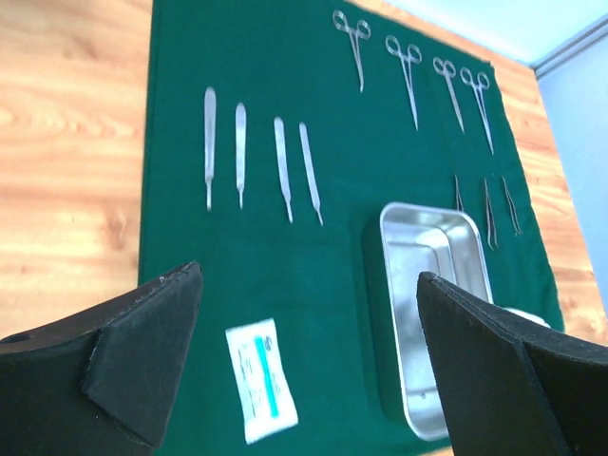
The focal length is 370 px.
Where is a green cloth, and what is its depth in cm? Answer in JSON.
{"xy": [275, 56], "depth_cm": 44.9}
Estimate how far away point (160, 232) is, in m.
0.327
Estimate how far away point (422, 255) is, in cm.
47.1
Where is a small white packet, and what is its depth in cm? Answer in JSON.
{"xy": [267, 403], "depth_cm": 32.7}
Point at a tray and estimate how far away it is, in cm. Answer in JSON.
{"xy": [414, 239], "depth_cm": 47.2}
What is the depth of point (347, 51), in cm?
51.4
